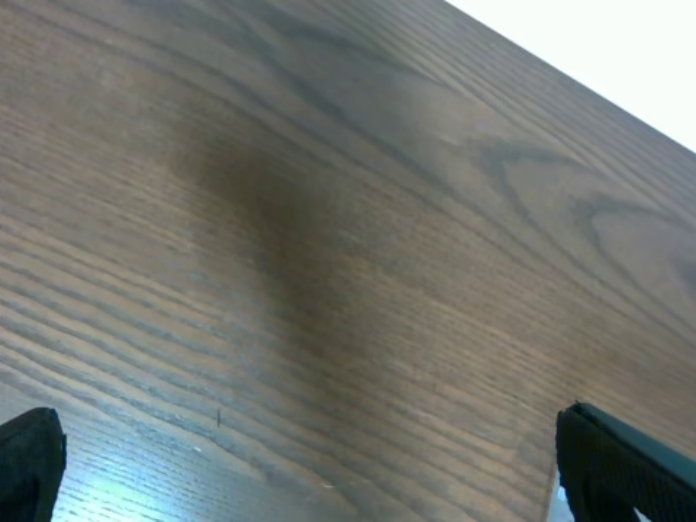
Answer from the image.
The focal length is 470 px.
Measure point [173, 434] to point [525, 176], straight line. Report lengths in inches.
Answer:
Point [173, 434] and point [525, 176] sit about 11.6in from each other.
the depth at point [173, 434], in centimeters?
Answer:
The estimated depth of point [173, 434] from the camera is 25.9cm.
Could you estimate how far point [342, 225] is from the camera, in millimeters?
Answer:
The range from the camera to point [342, 225] is 306mm.
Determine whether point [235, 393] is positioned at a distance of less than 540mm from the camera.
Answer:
Yes
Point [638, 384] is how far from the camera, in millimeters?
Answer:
Point [638, 384] sits 358mm from the camera.
